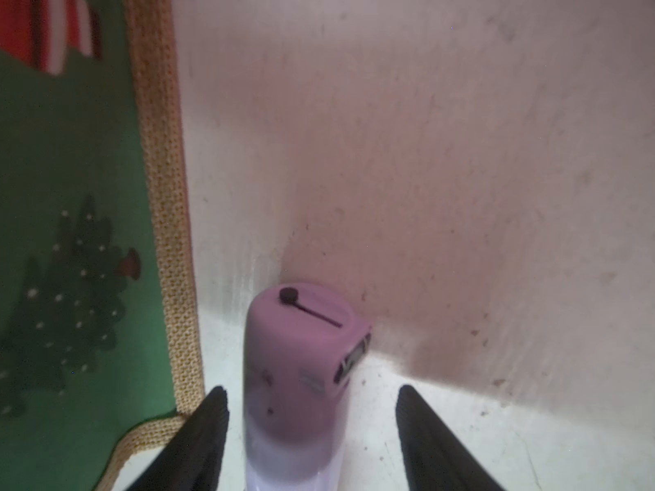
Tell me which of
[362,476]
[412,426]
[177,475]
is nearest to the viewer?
[177,475]

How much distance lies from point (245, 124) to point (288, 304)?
0.056 metres

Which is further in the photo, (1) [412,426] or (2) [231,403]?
(2) [231,403]

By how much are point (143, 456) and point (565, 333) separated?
17.8 centimetres

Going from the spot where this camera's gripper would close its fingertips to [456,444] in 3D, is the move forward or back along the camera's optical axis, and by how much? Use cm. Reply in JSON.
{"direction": "back", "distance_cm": 2.5}

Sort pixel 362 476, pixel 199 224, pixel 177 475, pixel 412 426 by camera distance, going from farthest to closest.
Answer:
1. pixel 362 476
2. pixel 199 224
3. pixel 412 426
4. pixel 177 475

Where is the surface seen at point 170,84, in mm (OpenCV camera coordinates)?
(-51, -48, 86)

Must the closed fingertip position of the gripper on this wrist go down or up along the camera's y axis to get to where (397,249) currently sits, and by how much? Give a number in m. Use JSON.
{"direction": "up", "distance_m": 0.049}

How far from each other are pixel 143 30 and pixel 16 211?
2.38 inches

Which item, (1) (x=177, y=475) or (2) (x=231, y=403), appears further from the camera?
(2) (x=231, y=403)

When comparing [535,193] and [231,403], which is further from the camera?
[231,403]

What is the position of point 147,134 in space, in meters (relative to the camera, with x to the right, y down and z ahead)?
(-0.062, -0.036, 0.092)

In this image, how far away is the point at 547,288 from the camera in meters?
0.086

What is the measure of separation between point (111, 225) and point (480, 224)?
0.381ft

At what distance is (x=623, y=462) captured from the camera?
0.324ft

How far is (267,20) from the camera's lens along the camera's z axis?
0.077m

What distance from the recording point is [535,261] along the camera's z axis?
84 mm

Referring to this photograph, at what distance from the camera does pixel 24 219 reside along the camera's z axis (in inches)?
2.39

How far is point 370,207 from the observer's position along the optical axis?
0.089 meters

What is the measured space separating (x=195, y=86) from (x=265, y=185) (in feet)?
0.121

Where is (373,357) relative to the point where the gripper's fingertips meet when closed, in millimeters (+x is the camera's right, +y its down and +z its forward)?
(22, -10, 12)

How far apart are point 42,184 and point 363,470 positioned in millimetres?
153

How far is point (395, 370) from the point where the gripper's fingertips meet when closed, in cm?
3.3

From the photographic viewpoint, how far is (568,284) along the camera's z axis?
84mm

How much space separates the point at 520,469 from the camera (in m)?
0.108

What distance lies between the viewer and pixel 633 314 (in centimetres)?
8.3

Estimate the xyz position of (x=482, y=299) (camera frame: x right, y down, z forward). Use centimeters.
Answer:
(4.9, 1.6, 9.1)
